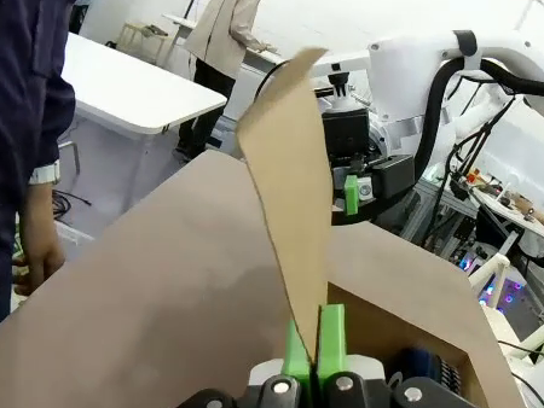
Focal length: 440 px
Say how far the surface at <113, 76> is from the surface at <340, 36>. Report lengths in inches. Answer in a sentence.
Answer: It comes to 122in.
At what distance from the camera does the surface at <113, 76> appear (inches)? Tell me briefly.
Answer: 41in or so.
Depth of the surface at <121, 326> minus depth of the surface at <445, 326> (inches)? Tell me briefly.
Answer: -10in.
